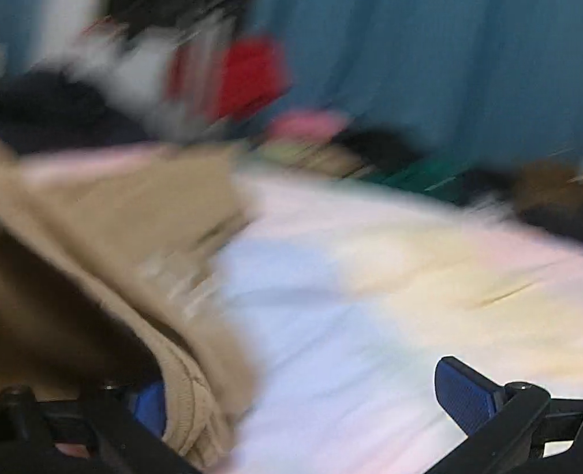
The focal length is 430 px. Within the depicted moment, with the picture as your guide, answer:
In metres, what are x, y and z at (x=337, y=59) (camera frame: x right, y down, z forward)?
(0.166, -0.673, 1.517)

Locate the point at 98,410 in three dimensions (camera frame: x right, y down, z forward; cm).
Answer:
(-4.2, 3.6, 7.9)

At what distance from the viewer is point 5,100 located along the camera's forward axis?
47.6cm

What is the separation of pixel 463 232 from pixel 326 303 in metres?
0.336

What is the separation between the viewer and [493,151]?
1.697 meters

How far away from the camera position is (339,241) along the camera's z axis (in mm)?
504

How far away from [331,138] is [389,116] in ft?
0.990

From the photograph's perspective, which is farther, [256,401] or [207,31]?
[207,31]

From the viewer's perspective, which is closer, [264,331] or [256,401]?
[256,401]

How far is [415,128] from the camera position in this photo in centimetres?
164.2

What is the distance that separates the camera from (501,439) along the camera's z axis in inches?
2.64

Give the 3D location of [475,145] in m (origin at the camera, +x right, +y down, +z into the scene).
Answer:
(0.776, -0.398, 1.683)

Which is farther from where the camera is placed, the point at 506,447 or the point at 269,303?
the point at 269,303

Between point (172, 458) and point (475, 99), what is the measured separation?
1.835 m

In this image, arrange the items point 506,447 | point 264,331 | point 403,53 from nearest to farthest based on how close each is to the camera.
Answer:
point 506,447
point 264,331
point 403,53

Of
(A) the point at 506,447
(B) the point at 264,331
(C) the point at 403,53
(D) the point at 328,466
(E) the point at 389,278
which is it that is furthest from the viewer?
(C) the point at 403,53

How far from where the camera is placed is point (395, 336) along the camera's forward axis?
38.6 cm

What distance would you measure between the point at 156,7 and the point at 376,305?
5.861 feet

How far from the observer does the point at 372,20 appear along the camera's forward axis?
146.8 centimetres

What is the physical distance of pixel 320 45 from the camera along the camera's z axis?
1493mm

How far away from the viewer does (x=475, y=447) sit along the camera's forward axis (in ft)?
0.216

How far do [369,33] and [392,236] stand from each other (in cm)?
122.7

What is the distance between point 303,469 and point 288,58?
59.20 inches
